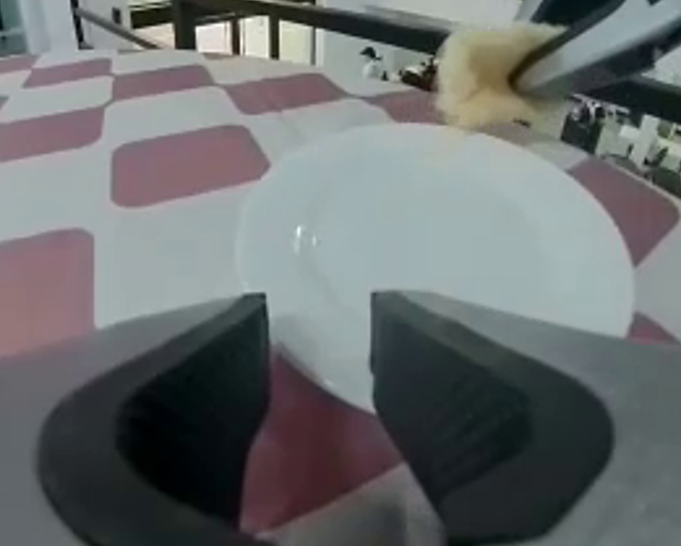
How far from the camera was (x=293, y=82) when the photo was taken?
290 mm

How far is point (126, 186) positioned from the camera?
0.184m

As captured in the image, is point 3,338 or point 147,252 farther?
point 147,252

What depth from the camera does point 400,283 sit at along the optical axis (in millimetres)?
149

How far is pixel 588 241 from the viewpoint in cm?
15.2

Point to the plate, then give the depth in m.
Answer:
(439, 241), 0.157 m

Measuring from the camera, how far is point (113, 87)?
268 millimetres

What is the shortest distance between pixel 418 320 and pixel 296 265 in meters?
0.068

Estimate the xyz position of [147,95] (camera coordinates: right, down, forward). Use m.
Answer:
(-0.151, -0.126, 0.261)

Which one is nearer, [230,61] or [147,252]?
[147,252]

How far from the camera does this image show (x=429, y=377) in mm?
86

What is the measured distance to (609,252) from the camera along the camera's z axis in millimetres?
149

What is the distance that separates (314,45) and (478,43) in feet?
19.320

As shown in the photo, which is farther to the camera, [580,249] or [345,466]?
[580,249]

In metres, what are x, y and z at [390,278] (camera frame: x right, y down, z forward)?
(0.018, 0.002, 0.150)

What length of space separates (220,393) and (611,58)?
20.7 cm

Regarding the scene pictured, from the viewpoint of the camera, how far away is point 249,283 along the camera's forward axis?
15.1 centimetres

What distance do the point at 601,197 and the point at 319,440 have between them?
0.602 feet
